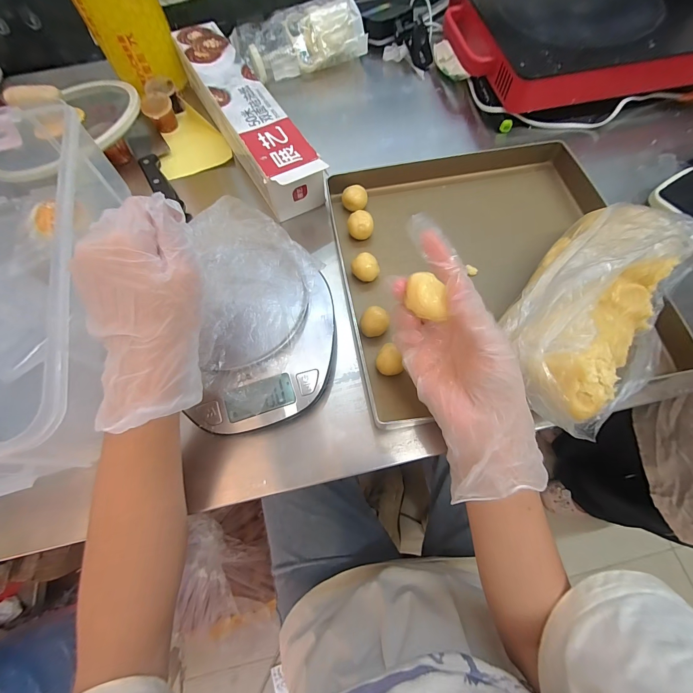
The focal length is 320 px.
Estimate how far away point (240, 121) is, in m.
0.37
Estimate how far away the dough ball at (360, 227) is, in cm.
34.4
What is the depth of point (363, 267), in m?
0.31
